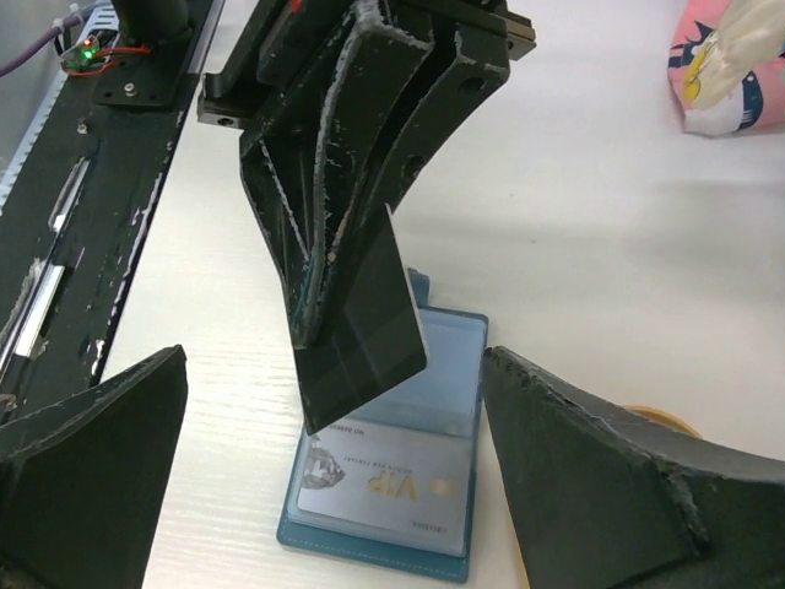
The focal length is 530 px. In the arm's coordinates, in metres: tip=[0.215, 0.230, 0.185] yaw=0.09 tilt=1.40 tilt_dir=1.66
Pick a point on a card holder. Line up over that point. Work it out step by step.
Card holder: pixel (378, 506)
Going straight down, the gripper lands at: (334, 406)
Error right in the picture ≈ 0.022 m
Error up in the picture ≈ -0.018 m
Picture right, in the arm's axes = (cos(yaw), sin(yaw)) = (cos(0.09), sin(0.09)) = (0.996, 0.090)
Picture up, in the arm's axes = (-sin(yaw), cos(yaw)) = (-0.090, 0.996)
Move = error right × picture right + error up × picture up = 0.022 × (0.996, 0.090) + (-0.018) × (-0.090, 0.996) = (0.024, -0.016) m
New position = tip + move = (0.215, 0.230) + (0.024, -0.016) = (0.239, 0.214) m
Distance to move = √(0.024² + (-0.016)²) = 0.029 m
Lined up before moving (within 0.02 m)? 0.029 ≥ 0.02, so no
